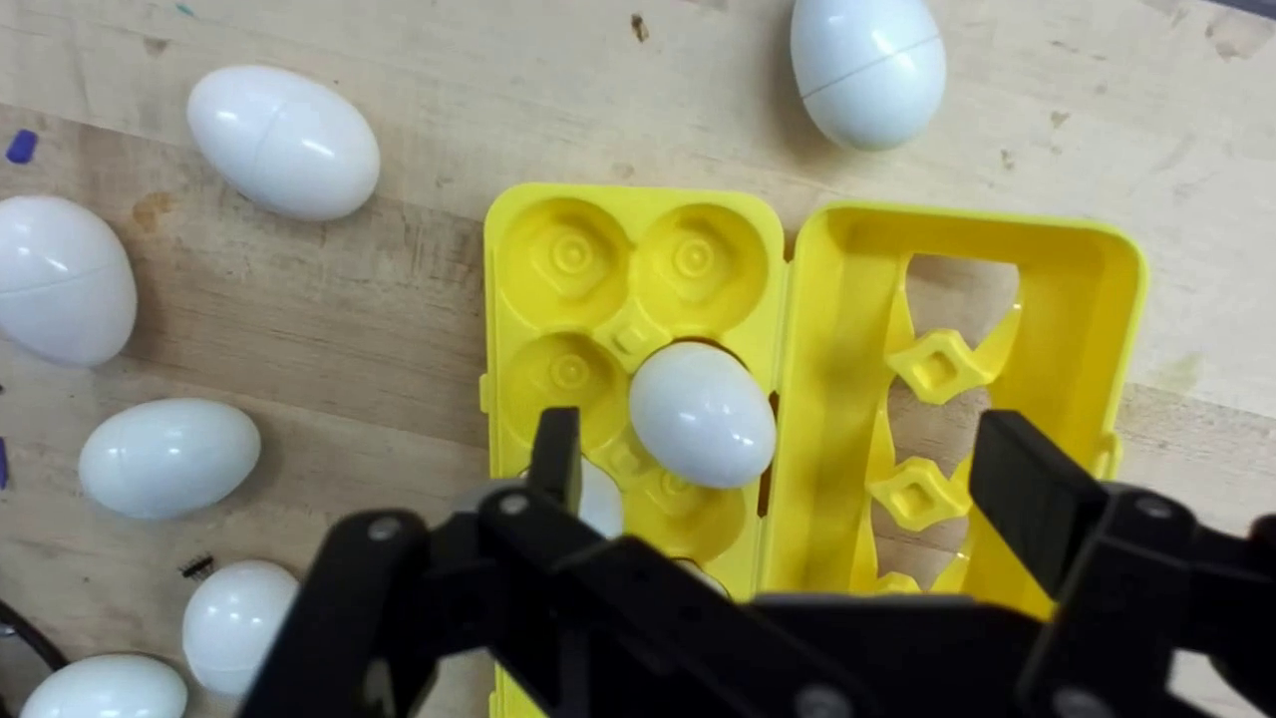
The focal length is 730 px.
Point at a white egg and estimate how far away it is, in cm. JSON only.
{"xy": [170, 455], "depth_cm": 26.6}
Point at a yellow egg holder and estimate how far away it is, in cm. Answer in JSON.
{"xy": [626, 267], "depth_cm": 26.4}
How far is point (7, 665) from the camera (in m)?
0.340
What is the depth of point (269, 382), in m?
0.298
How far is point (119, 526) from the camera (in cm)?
31.9
